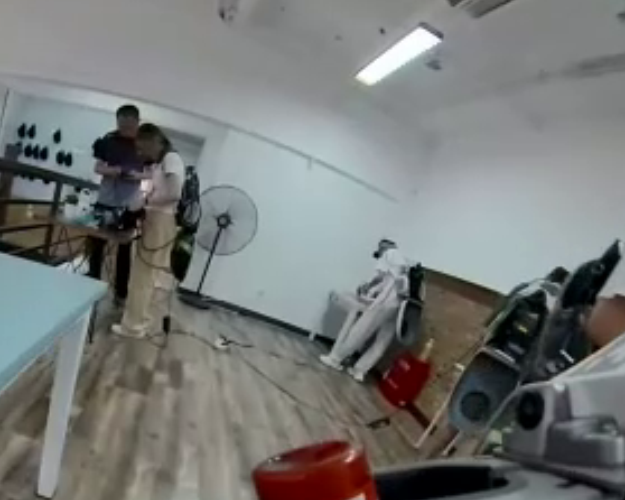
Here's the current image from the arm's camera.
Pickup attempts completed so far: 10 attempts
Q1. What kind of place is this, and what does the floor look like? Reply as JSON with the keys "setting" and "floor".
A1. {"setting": "indoor room with white walls", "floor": "grey-brown wood-look planks"}

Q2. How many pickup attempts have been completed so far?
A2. 10 attempts have been completed so far.

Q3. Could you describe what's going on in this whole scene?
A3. The tilted view shows a white-walled room with a wood-look floor, where two people stand close together near a table and a third person leans over by the far wall. A large black standing fan is behind the pair, and cables run across the floor. A pale blue table is on the left, with a red object and some grey and black equipment close to the camera.

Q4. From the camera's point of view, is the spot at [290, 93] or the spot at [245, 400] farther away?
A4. spot at [290, 93]

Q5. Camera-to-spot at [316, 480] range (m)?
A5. 0.10

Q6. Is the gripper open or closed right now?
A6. I can't tell from this view whether the gripper is open or closed.

